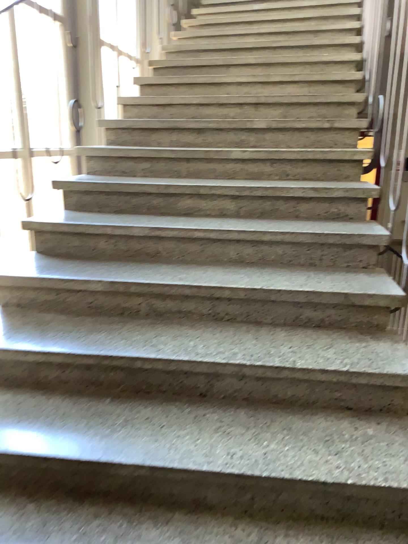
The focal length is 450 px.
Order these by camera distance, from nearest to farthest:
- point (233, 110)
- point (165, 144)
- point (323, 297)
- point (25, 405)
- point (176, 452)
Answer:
point (176, 452) → point (25, 405) → point (323, 297) → point (165, 144) → point (233, 110)

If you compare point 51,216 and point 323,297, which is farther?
point 51,216

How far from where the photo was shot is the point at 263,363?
144cm

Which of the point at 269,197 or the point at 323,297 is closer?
the point at 323,297

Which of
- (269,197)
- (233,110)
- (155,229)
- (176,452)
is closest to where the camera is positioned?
(176,452)

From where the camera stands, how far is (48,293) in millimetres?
1793

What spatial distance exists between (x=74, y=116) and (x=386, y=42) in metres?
1.68

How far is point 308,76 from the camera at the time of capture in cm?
306

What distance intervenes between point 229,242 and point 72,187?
887 mm

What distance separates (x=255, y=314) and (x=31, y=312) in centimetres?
89

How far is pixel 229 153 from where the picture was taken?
2.53 metres

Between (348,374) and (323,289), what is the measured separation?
366 mm

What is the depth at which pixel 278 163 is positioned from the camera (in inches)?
97.6

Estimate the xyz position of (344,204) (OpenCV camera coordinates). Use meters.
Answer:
(0.67, -0.30, 2.15)

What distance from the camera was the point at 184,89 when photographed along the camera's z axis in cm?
318

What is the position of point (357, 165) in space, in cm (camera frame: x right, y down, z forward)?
(82, -54, 242)

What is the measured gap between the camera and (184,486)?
4.03 feet

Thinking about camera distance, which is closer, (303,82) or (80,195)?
(80,195)

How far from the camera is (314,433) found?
134 centimetres

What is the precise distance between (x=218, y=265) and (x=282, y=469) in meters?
0.96

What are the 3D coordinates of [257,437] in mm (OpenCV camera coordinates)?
(157, 501, 1318)

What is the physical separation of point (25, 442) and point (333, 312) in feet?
3.62

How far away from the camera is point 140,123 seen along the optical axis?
285 centimetres
